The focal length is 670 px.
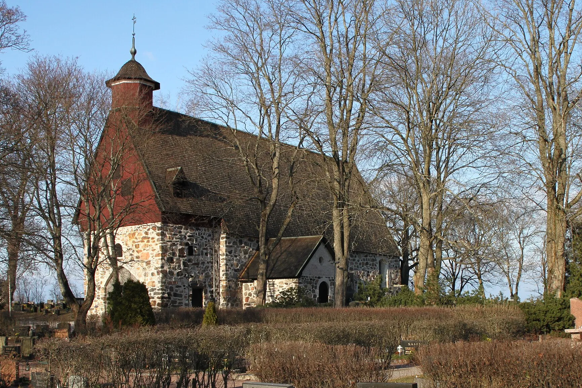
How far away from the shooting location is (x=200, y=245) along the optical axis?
2875cm

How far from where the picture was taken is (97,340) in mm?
11348

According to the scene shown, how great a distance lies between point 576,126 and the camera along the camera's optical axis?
21.2 m

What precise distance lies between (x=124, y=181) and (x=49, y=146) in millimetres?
4473

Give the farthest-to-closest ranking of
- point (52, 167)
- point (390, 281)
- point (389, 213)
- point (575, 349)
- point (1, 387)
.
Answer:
point (390, 281)
point (389, 213)
point (52, 167)
point (1, 387)
point (575, 349)

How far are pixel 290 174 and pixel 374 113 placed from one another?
17.6 ft

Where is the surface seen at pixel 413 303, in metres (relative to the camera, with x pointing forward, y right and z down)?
(22.16, 4.07, 3.65)

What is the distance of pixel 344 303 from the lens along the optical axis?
23890mm

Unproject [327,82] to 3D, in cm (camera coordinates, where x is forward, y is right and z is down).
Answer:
(2348, 128, -394)

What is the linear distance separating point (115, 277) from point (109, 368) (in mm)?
13949

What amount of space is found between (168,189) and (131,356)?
16823 millimetres

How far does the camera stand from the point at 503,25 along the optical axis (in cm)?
2177

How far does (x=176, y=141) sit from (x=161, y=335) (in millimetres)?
19340

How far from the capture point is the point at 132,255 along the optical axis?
92.2ft

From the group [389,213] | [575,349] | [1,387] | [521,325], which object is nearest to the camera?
[575,349]

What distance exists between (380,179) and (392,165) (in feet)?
2.61

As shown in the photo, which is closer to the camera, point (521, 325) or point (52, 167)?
point (521, 325)

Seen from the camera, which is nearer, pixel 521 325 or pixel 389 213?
pixel 521 325

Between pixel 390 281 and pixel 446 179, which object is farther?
pixel 390 281

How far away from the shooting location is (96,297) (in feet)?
97.9

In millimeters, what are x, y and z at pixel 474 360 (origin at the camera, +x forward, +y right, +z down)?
(9158, 2520, 2292)

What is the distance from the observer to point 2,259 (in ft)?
63.3

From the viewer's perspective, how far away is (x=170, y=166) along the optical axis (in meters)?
28.9
